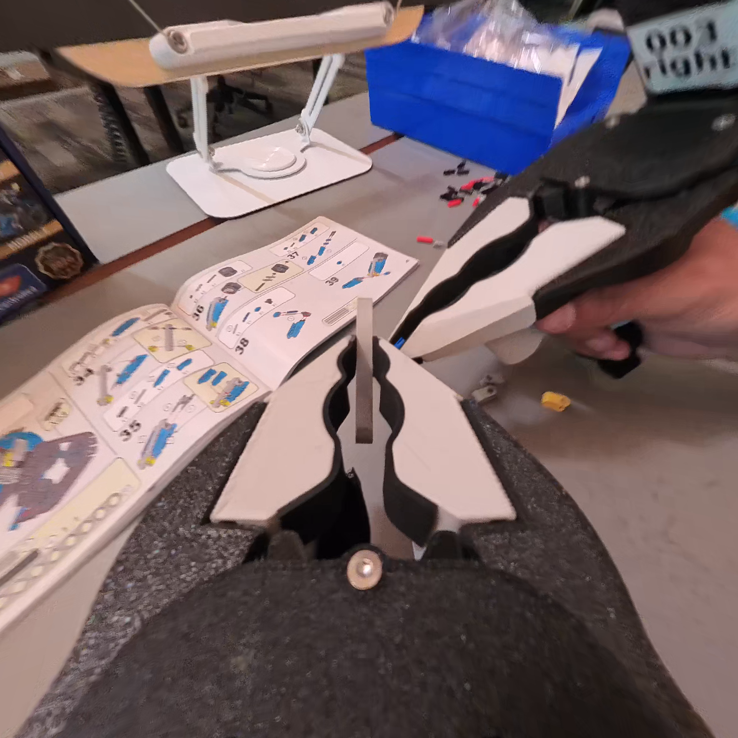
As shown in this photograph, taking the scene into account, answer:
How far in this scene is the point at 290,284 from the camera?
26.6 centimetres

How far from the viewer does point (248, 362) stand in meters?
0.223

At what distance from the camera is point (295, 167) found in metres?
0.387

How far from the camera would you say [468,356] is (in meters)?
0.238

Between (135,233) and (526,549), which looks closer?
(526,549)

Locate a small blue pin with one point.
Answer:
[399,342]

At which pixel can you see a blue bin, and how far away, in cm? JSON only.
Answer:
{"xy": [471, 100], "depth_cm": 37.3}

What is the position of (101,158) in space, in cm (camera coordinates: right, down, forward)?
(-159.1, -125.3, 184.0)

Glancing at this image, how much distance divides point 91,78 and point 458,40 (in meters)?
1.558

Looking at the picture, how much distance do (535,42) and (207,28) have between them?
42.6cm

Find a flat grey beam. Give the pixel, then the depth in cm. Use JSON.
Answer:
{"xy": [364, 371], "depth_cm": 14.5}

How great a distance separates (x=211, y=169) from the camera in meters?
0.386

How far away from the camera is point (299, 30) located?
0.246 metres

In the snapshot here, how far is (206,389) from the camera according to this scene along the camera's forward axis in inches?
7.77

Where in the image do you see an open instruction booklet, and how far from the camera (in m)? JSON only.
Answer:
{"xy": [191, 359], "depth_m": 0.212}

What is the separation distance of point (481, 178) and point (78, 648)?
487 millimetres

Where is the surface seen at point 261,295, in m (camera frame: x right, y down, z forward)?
(-0.087, -0.060, 0.250)

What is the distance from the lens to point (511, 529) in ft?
0.202

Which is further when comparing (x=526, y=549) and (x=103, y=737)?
(x=526, y=549)

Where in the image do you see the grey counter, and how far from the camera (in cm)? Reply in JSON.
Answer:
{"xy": [623, 479], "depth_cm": 18.9}

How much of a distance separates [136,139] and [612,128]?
199.3cm

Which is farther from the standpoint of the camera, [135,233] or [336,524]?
[135,233]
